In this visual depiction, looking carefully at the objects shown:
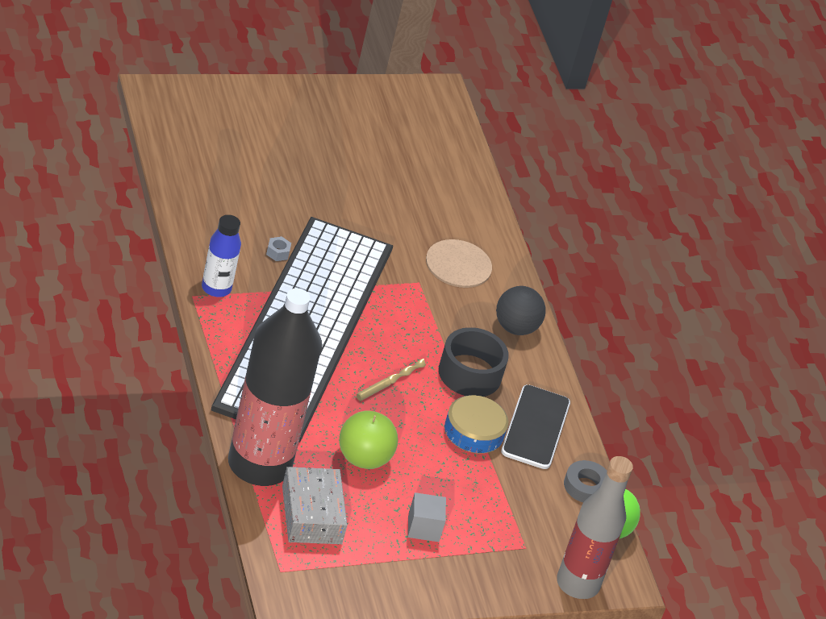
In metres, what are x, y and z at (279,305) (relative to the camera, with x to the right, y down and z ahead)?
(-0.190, -0.006, 3.801)

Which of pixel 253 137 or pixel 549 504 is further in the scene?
pixel 253 137

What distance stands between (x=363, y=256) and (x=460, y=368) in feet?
0.896

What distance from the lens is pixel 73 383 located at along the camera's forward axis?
4.723 m

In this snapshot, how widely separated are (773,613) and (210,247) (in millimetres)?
1414

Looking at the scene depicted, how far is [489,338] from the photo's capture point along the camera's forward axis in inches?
149.48

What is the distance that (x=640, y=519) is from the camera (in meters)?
4.755

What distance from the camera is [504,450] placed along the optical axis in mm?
3694

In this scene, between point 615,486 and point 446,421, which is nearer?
point 615,486

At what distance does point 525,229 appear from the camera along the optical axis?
17.265 ft

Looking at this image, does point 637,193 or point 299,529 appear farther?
point 637,193

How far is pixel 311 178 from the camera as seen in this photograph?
4040 mm

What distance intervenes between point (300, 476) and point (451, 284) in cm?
51.0

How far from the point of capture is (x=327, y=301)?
12.553ft

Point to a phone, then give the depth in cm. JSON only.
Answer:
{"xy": [536, 426], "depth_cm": 373.9}

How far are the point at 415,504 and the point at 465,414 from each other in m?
0.199

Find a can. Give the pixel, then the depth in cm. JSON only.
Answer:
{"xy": [476, 424], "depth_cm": 368.0}

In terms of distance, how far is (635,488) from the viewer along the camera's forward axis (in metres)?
4.808

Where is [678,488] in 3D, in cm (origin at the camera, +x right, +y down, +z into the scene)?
(48.0, 32.3, 483.0)
